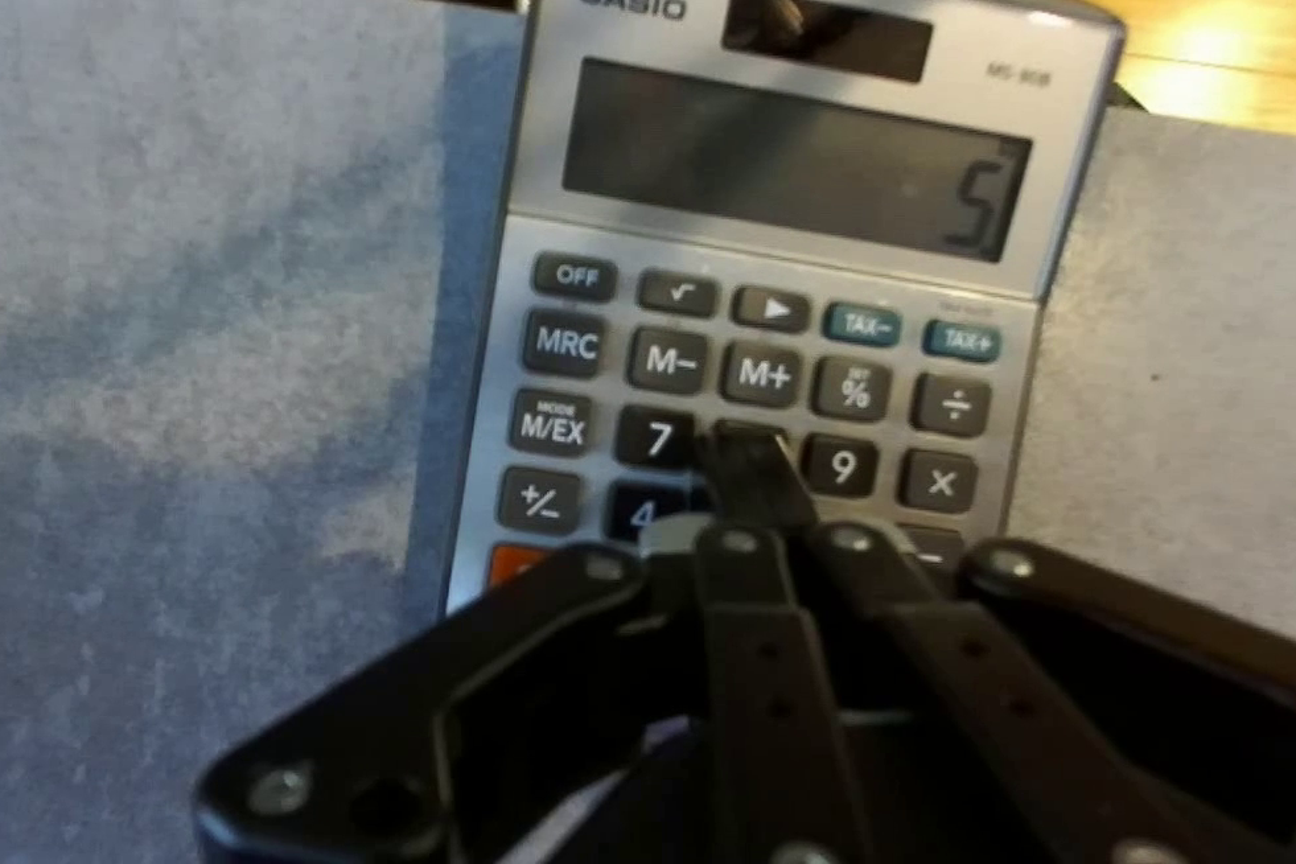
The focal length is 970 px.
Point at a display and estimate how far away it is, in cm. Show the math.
Position in the image: (694, 145)
Endpoints: (573, 123), (1013, 202)
Size in pixels = √((1013 − 573)² + (202 − 123)²) = 447 px
True size ≈ 8.1 cm
Distance = focal length × true size / size in pixels = 970 × 8.1 / 447 = 17.6 cm
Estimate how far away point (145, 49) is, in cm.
18.0
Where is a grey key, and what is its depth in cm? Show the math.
Position in the image: (953, 399)
Endpoints: (917, 401), (987, 411)
Size in pixels = √((987 − 917)² + (411 − 401)²) = 71 px
True size ≈ 1.4 cm
Distance = focal length × true size / size in pixels = 970 × 1.4 / 71 = 19.1 cm
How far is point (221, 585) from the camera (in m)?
0.182
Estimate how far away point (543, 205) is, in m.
0.170
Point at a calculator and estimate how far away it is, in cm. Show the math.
Position in the image: (811, 112)
Endpoints: (497, 255), (1035, 340)
Size in pixels = √((1035 − 497)² + (340 − 255)²) = 545 px
True size ≈ 10.0 cm
Distance = focal length × true size / size in pixels = 970 × 10.0 / 545 = 17.8 cm
